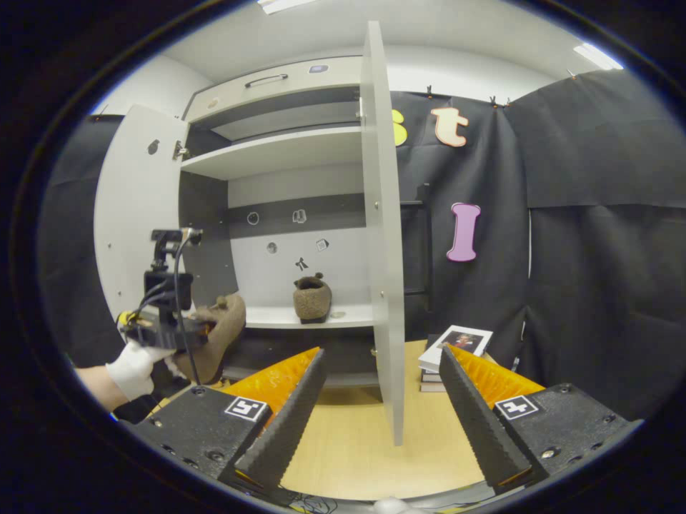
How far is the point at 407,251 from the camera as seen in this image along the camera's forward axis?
0.984 m

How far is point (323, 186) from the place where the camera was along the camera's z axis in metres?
0.747

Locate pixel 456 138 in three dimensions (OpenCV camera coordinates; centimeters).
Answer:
(54.3, -70.0, 90.6)

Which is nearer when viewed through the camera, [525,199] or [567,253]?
[567,253]

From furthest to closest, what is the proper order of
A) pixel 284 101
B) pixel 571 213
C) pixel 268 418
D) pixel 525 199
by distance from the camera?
1. pixel 525 199
2. pixel 571 213
3. pixel 284 101
4. pixel 268 418

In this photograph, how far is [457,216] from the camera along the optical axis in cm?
93.9

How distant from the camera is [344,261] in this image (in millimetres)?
780

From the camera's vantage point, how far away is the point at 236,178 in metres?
0.741

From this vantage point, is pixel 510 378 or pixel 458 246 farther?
pixel 458 246

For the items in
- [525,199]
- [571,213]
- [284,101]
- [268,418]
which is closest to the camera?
[268,418]

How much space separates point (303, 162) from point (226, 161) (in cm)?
24.3

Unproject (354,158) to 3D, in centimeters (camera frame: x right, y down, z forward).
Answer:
(2.7, -34.9, 65.6)

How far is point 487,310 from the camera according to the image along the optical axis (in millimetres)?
949

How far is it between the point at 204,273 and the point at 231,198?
0.341m

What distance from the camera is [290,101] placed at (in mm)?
469

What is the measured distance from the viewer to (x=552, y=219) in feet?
2.306

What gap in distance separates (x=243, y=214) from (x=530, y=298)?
1.405 metres

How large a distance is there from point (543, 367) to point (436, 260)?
2.970 ft

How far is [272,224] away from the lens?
2.532ft

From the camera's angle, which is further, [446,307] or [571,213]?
[446,307]

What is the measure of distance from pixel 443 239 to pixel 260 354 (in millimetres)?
915

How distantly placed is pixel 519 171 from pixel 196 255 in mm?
1444

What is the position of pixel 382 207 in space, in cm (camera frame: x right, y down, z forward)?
(3.3, -4.8, 18.8)
